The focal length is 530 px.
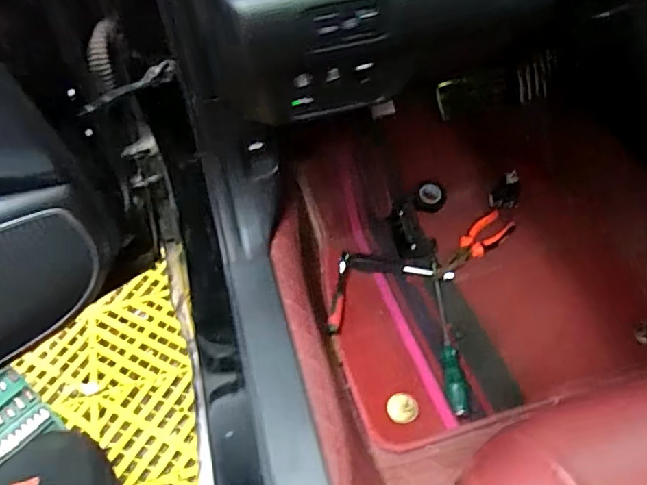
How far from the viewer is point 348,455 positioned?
595mm

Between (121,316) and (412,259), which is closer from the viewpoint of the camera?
(412,259)

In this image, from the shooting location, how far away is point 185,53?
664 mm

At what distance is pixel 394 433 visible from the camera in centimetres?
70.0

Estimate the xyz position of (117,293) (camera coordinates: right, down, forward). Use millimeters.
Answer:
(-463, 115, 1200)

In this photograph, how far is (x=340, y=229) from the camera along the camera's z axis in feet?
3.075

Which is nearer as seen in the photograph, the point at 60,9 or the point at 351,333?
the point at 60,9

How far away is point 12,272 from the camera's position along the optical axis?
0.568 m

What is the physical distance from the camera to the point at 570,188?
0.866m

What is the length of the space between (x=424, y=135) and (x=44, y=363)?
34.47 inches

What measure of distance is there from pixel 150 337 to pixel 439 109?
0.742m

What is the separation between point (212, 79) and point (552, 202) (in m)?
0.569

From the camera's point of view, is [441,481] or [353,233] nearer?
[441,481]

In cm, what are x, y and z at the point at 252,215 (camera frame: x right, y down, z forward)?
(-9.8, -3.7, 73.5)

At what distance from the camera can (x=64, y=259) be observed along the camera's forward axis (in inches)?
23.81

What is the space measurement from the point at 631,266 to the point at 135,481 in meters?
0.886

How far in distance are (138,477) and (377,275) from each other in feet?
1.823

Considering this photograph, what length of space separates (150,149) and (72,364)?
56.2 centimetres

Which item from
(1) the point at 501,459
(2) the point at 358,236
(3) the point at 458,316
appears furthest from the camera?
(2) the point at 358,236

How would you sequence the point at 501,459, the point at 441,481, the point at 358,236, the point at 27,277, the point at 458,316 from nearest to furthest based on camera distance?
the point at 501,459, the point at 27,277, the point at 441,481, the point at 458,316, the point at 358,236

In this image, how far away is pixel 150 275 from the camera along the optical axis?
122.6 cm

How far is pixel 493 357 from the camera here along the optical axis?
30.12 inches

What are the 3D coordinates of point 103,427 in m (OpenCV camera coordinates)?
(-0.416, 0.349, 1.009)
